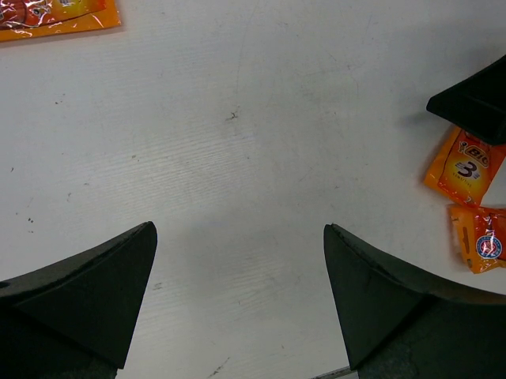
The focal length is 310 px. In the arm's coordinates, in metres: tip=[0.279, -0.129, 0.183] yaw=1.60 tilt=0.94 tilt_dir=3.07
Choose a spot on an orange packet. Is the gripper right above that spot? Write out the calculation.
Orange packet: at (461, 173)
Spot straight below the gripper: (225, 217)
Error right in the picture ~ 0.250 m
Error up in the picture ~ 0.050 m
Picture right, in the arm's axes = (cos(yaw), sin(yaw)) = (cos(1.60), sin(1.60)) = (-0.029, 1.000)
Picture up, in the arm's axes = (-sin(yaw), cos(yaw)) = (-1.000, -0.029)
Move = error right * picture right + error up * picture up = 0.250 * (-0.029, 1.000) + 0.050 * (-1.000, -0.029) = (-0.057, 0.249) m
Goal = tip + move = (0.279, -0.129) + (-0.057, 0.249) = (0.222, 0.120) m
Length of the move = sqrt((-0.057)**2 + 0.249**2) = 0.255 m
Lined up (within 0.02 m)? 0.255 >= 0.02, so no
